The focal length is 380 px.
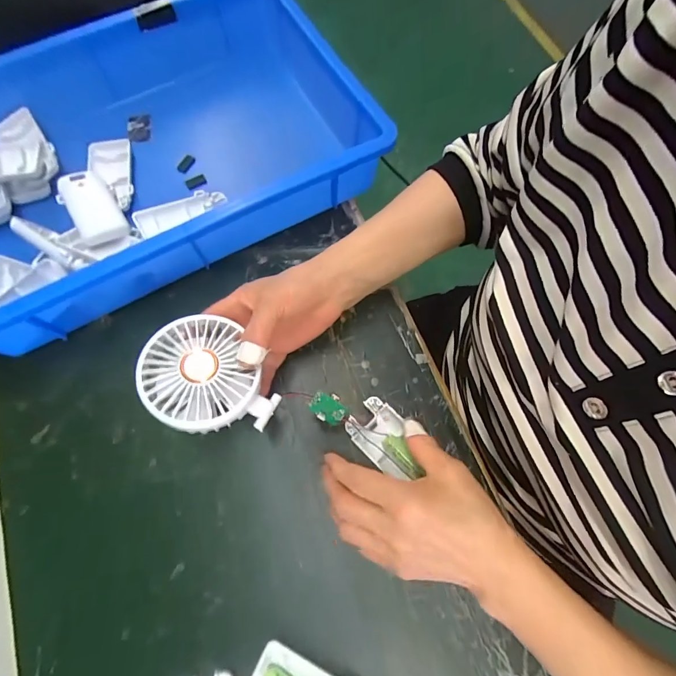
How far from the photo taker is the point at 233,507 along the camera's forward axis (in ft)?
1.063

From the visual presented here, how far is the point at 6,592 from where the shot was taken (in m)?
0.299

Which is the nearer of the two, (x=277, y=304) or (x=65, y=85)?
(x=277, y=304)

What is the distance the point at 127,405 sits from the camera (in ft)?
1.144

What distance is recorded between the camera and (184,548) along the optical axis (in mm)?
307

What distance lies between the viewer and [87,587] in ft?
0.985

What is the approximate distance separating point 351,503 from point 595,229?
0.229 meters

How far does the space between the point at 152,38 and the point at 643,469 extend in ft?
1.946

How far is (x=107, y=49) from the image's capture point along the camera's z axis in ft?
1.352

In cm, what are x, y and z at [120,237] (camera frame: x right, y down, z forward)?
(-21.7, -10.1, 37.6)

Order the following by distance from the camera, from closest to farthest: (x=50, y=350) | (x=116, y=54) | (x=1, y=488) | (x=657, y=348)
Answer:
(x=657, y=348) < (x=1, y=488) < (x=50, y=350) < (x=116, y=54)

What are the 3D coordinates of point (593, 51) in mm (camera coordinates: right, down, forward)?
(140, -157, 207)

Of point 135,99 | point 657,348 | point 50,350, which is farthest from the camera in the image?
point 135,99

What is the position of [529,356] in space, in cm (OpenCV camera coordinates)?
(12.0, 1.2, 23.7)

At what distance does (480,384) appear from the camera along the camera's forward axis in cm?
31.4

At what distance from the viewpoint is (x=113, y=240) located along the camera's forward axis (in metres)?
0.375

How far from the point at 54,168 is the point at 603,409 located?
1.750 feet

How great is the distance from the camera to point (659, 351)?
18.1 cm

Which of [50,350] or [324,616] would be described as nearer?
[324,616]

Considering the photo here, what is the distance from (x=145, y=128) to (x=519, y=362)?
481 mm

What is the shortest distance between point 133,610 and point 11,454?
6.79 inches

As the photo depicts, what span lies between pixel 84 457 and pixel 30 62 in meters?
0.416

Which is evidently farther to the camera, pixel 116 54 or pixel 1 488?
pixel 116 54
